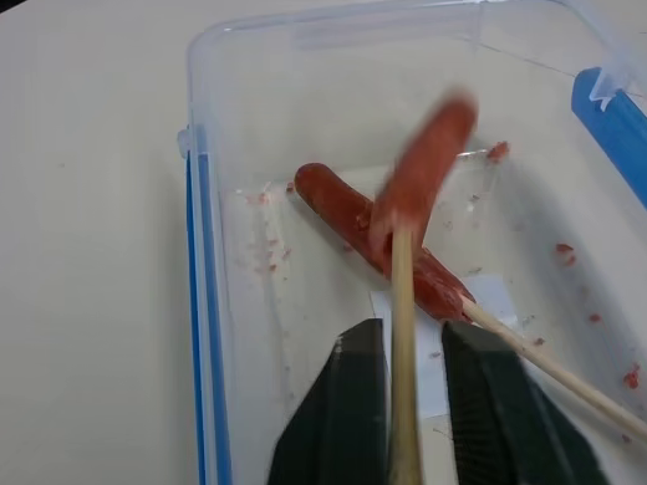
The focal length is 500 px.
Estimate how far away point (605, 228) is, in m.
0.21
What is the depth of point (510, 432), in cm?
6.3
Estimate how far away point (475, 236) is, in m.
0.21
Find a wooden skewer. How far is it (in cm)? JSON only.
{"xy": [589, 393], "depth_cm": 16.2}
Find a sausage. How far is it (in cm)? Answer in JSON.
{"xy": [403, 203], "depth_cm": 16.1}
